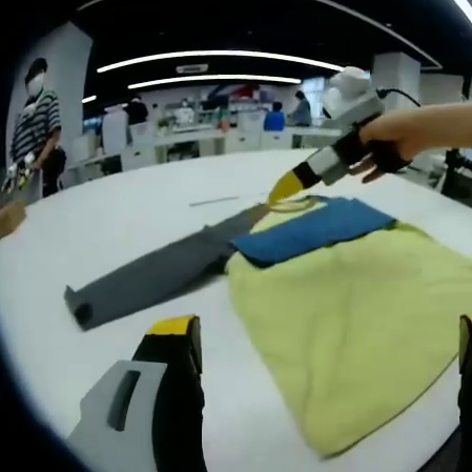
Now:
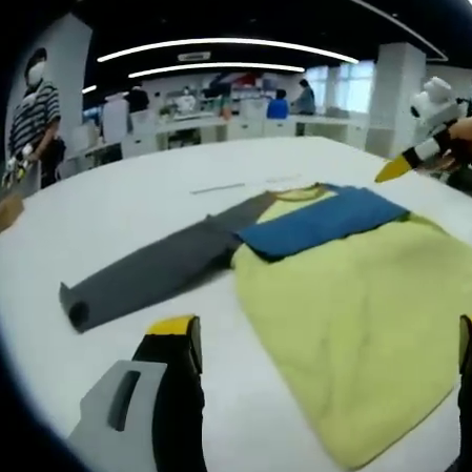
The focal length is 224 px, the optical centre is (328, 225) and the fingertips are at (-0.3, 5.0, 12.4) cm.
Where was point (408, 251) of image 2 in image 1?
[392, 257]
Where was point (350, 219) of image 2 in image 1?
[338, 228]
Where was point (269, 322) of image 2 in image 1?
[260, 323]
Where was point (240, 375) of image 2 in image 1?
[232, 371]
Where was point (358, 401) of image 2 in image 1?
[340, 397]
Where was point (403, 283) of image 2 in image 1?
[385, 287]
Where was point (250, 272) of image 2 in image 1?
[243, 277]
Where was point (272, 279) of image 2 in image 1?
[263, 283]
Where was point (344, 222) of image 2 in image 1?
[332, 231]
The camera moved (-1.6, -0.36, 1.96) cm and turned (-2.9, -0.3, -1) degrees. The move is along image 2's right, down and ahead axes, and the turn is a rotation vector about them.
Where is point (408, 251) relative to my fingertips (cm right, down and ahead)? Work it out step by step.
Same point in image 1: (392, 257)
Lens distortion: too large to triangulate
Depth ≈ 31.9 cm
Right of the camera ≈ 11.9 cm
Down from the camera ≈ 3.9 cm
Offset = (right, down, depth) − fingertips = (11.9, 3.9, 31.9) − (-0.3, 5.0, 12.4) = (12.2, -1.1, 19.5) cm
Is that point where the fingertips would close? no
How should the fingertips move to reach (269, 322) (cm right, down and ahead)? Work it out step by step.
Same point in image 1: (260, 323)
Lens distortion: too large to triangulate
Depth ≈ 19.1 cm
Right of the camera ≈ -5.6 cm
Down from the camera ≈ 9.1 cm
Offset = (right, down, depth) − fingertips = (-5.6, 9.1, 19.1) − (-0.3, 5.0, 12.4) = (-5.3, 4.1, 6.7) cm
Is that point where the fingertips would close? no
